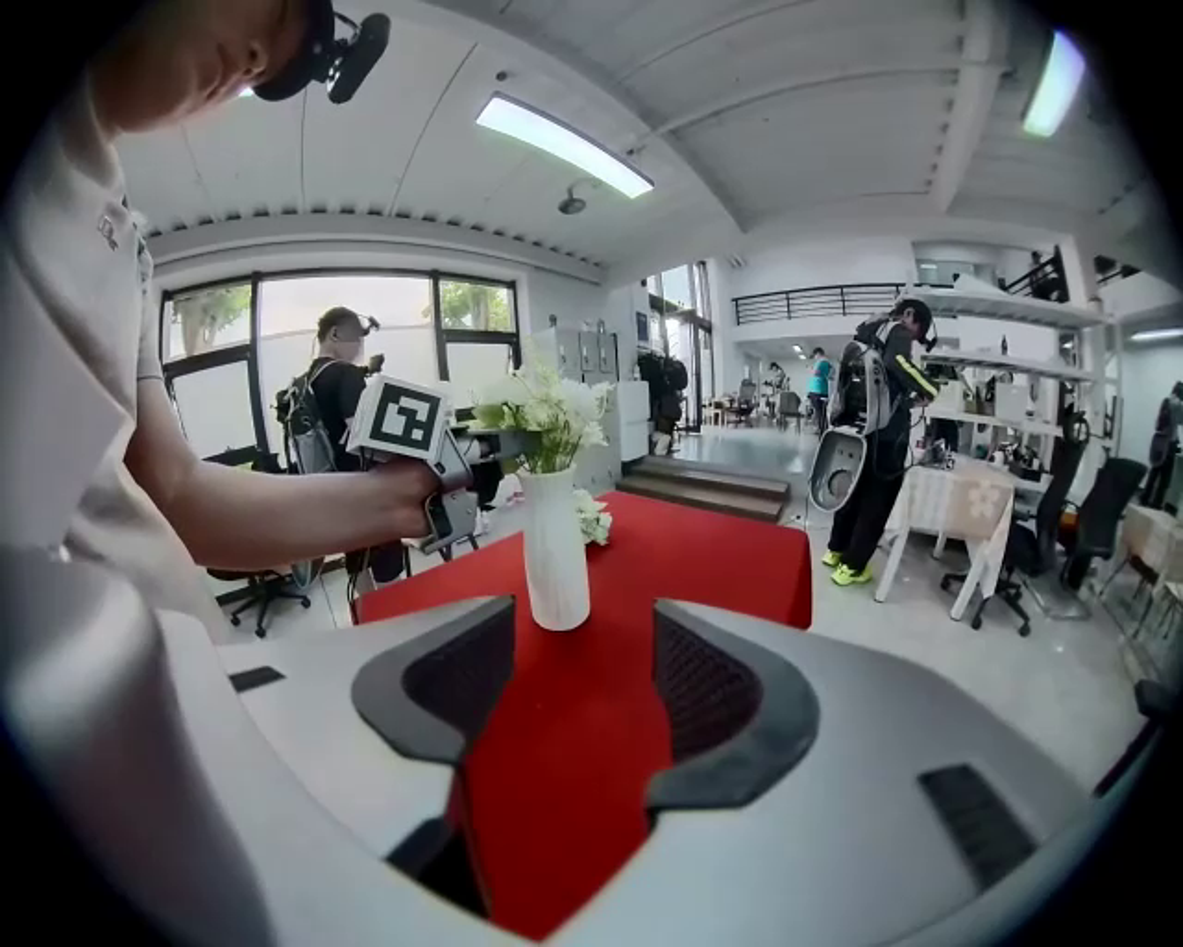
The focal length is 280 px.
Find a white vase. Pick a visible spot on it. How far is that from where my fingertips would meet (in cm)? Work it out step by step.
Where the fingertips would meet: pixel (569, 598), depth ≈ 10.7 cm
White vase: pixel (557, 561), depth ≈ 35.1 cm
Forward = object depth − fingertip depth = 35.1 − 10.7 = 24.4 cm
Right of the fingertips ≈ -3.2 cm
Down from the fingertips ≈ 7.0 cm
Straight-line distance = √(forward² + right² + down²) = √(24.4² + (-3.2)² + 7.0²) = 25.6 cm
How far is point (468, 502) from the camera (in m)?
0.276
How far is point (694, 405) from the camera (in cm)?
510.4
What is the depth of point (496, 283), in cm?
282.7
